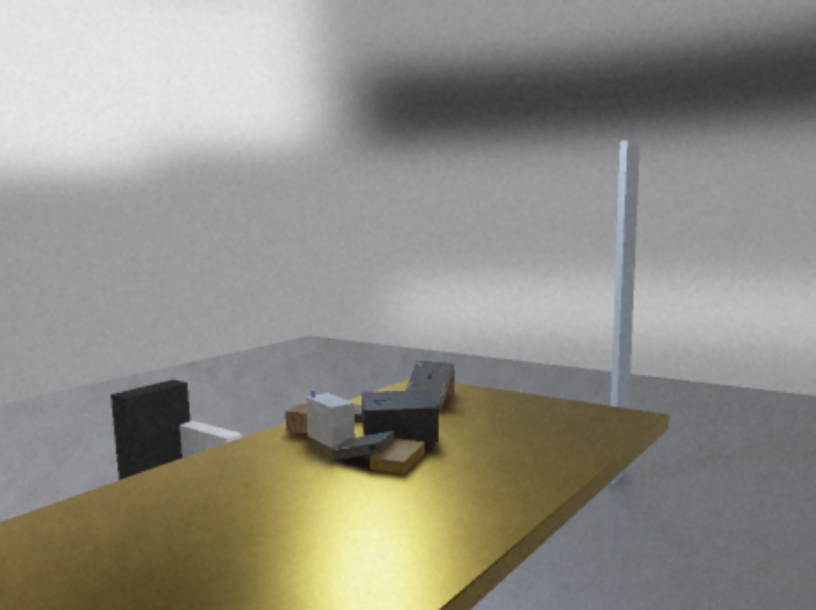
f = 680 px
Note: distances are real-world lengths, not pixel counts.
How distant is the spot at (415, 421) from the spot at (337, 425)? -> About 12.6 cm
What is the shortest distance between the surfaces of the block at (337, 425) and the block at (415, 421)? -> About 1.6 cm
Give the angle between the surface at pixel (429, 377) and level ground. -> About 37 degrees
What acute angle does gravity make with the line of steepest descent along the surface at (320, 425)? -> About 0 degrees
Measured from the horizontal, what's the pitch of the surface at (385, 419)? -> About 89 degrees
